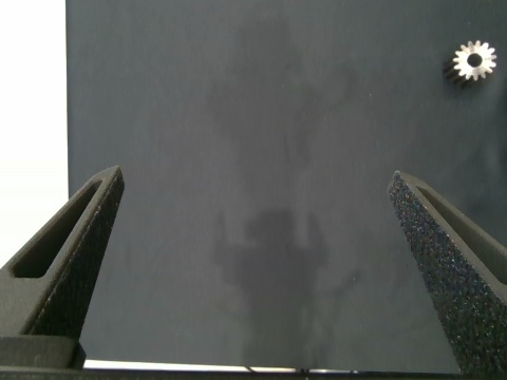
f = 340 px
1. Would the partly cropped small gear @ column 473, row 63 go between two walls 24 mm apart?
no
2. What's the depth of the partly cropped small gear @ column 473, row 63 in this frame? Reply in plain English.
Depth: 372 mm.
